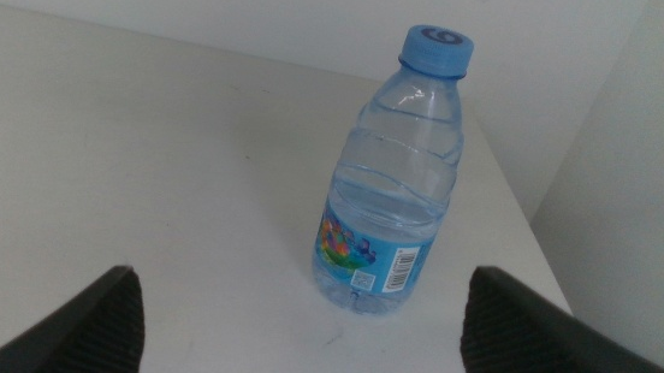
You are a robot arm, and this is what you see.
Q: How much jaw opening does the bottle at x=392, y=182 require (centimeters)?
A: 5.9
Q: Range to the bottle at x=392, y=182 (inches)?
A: 10.5
